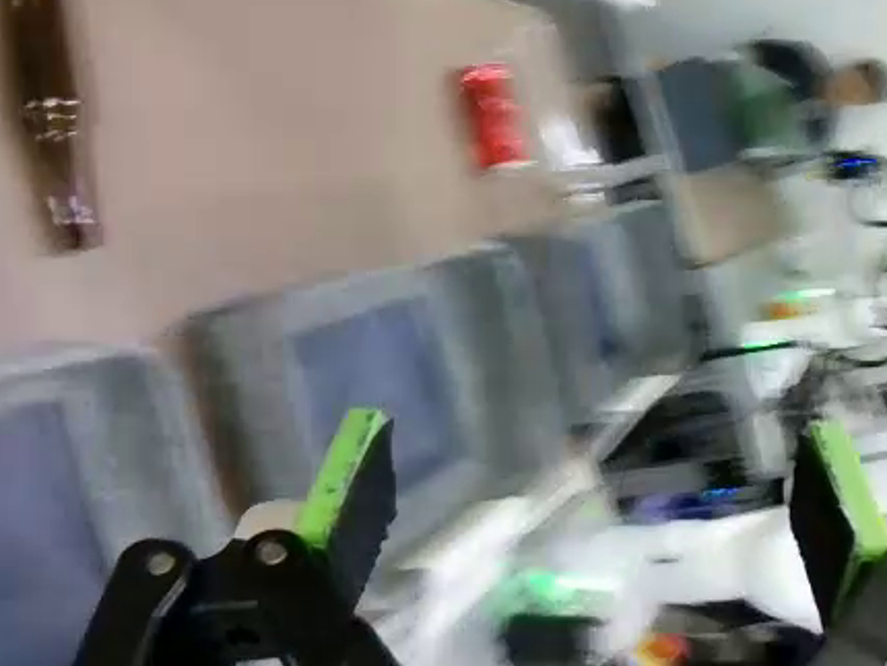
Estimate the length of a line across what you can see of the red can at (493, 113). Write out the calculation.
Actual span ≈ 12.5 cm
Endpoints: (482, 64), (505, 167)
Apparent span = √((505 - 482)² + (167 - 64)²) = 106 px
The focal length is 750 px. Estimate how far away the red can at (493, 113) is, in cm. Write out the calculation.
Distance from the camera = focal length · actual span / apparent span = 750 · 12.5 / 106 = 88.4 cm
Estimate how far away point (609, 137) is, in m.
2.955
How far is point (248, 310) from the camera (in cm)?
45.5
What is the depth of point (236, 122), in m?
0.571
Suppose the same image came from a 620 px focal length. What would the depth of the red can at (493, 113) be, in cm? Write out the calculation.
Distance from the camera = focal length · actual span / apparent span = 620 · 12.5 / 106 = 73.1 cm
